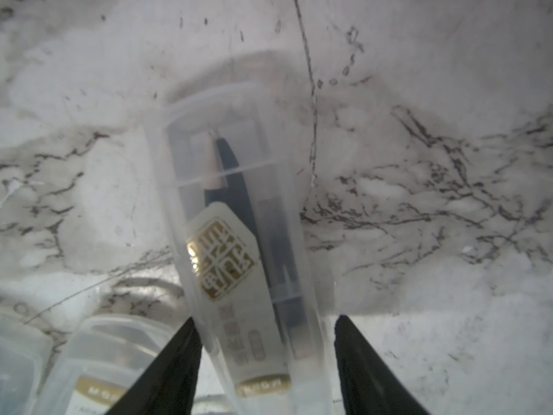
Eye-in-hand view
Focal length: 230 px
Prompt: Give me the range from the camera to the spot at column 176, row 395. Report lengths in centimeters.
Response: Estimated at 7.4 cm.

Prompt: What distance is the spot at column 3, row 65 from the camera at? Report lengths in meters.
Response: Roughly 0.072 m from the viewpoint.

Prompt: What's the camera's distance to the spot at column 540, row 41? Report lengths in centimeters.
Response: That's 8.5 cm.

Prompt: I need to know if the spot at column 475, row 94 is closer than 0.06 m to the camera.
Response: No

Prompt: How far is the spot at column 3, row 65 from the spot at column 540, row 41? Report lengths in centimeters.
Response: Approximately 18.6 cm.

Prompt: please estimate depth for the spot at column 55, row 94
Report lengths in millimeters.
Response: 76 mm.

